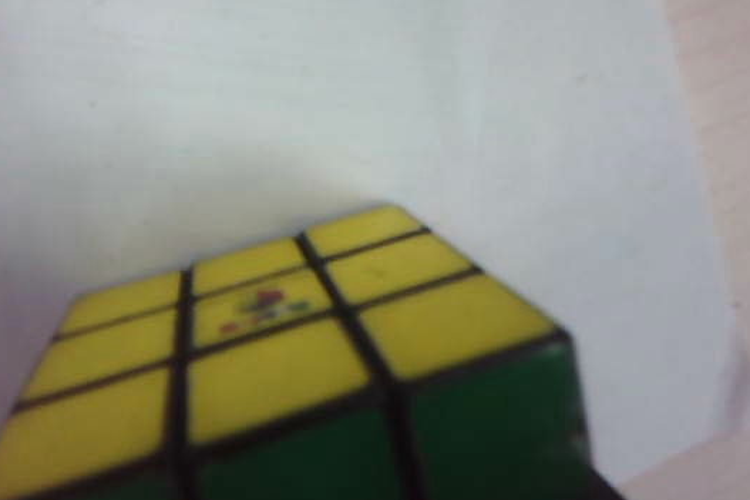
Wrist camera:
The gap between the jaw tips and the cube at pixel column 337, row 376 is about 0.036 metres.
